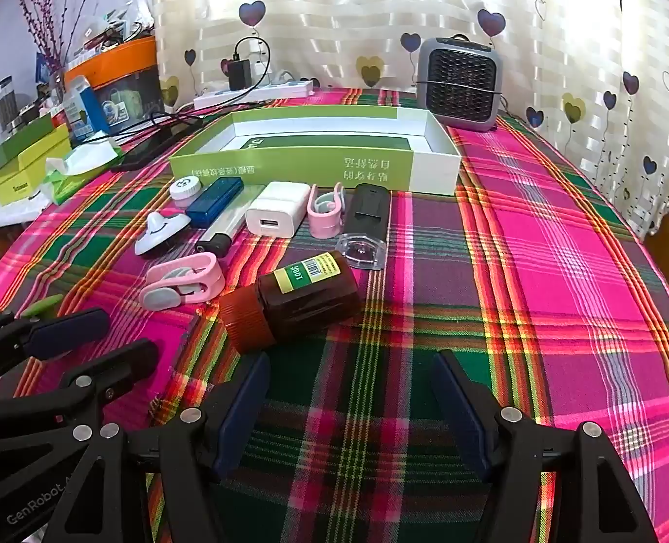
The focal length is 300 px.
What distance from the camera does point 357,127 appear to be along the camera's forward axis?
319 millimetres

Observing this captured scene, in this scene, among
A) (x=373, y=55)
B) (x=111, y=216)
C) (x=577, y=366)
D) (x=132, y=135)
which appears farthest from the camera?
(x=373, y=55)

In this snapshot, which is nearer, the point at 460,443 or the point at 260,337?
the point at 460,443

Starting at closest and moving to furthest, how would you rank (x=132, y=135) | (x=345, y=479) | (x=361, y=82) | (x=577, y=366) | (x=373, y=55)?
(x=345, y=479), (x=577, y=366), (x=132, y=135), (x=373, y=55), (x=361, y=82)

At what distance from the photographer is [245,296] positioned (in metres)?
0.12

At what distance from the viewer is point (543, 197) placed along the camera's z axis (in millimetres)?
226

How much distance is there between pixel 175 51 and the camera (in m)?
0.47

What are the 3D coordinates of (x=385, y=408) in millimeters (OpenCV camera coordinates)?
(19, 54, 108)

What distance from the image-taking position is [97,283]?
163 mm

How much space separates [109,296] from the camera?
15.4 cm

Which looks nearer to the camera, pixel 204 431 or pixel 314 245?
pixel 204 431

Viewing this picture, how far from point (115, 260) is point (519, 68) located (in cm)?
72.8

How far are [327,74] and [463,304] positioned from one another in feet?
2.03

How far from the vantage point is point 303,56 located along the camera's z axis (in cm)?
52.9

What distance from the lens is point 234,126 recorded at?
0.33 m

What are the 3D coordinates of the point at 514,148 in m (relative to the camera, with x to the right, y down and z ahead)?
(0.235, -0.164, 0.320)

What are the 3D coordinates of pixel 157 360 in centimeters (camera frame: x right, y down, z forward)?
(-8.5, 4.1, 12.0)

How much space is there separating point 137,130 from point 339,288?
2.028 ft

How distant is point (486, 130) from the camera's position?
354 mm

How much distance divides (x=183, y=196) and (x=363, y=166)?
0.466ft

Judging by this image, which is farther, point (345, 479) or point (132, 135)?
point (132, 135)

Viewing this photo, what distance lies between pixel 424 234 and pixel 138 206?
0.25 metres

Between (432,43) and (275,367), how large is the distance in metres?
0.41
